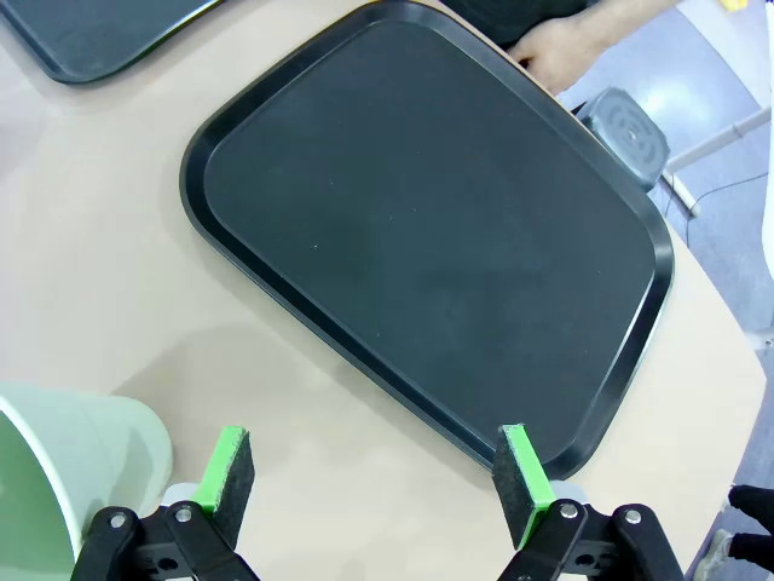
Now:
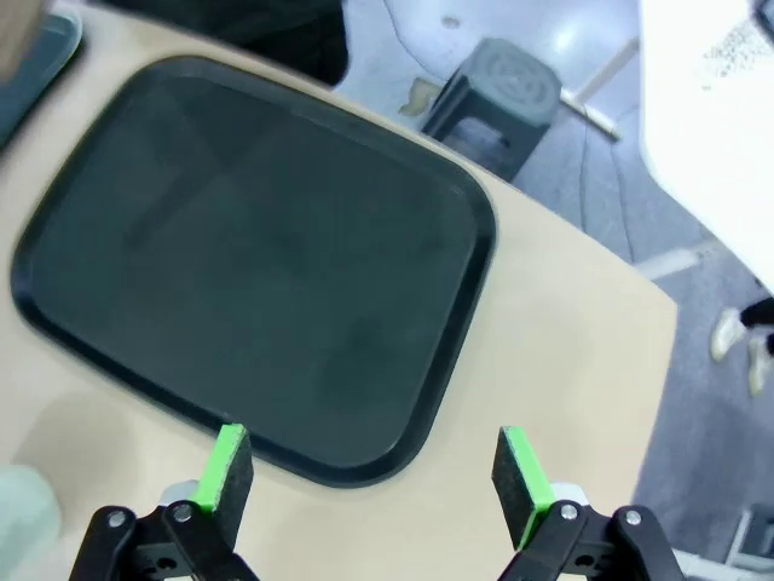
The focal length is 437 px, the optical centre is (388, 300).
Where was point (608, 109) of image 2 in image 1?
[693, 185]
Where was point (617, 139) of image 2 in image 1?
[694, 216]
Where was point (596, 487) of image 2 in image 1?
[683, 526]
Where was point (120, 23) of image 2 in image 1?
out of view
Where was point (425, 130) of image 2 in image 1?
hidden
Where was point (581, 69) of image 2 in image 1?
[681, 141]
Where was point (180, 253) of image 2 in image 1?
[402, 203]
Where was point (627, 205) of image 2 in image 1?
hidden
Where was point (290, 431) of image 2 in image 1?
[478, 416]
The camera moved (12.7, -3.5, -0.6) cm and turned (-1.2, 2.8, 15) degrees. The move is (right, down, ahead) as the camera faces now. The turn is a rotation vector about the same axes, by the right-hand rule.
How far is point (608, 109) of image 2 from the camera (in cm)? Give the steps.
Same point in image 1: (693, 185)
Lens distortion: too large to triangulate
Depth ≈ 156.1 cm
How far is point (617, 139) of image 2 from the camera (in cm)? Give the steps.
Same point in image 1: (694, 216)
Lens distortion: too large to triangulate
Depth ≈ 153.3 cm
